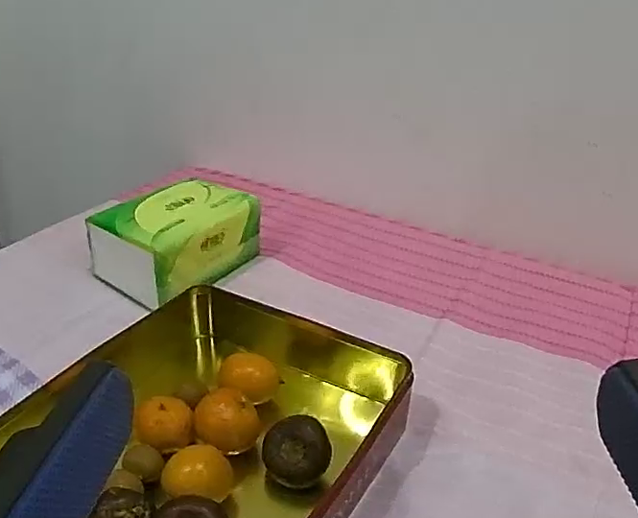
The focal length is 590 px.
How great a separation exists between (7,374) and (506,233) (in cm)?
47.0

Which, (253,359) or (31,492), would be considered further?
(253,359)

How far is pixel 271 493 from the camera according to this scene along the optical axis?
1.070ft

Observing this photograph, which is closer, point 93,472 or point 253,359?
point 93,472

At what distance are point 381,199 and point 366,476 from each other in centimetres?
37.4

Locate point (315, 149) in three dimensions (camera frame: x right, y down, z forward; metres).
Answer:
(-0.005, -0.122, 0.653)

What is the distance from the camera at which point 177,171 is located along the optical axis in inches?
30.85

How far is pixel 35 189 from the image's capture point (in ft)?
3.359

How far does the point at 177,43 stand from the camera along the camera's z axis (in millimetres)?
699

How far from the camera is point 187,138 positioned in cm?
74.9

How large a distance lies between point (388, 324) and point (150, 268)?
195 millimetres

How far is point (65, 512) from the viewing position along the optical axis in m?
0.083

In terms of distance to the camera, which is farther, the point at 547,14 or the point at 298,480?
the point at 547,14

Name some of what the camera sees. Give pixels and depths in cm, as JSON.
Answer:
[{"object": "tray", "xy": [370, 383], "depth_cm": 38.3}]

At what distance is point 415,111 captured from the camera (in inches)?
22.53

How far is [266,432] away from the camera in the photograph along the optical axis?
336 mm

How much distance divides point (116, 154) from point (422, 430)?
0.657m

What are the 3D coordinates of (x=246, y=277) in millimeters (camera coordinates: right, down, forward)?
(-65, 17, 530)
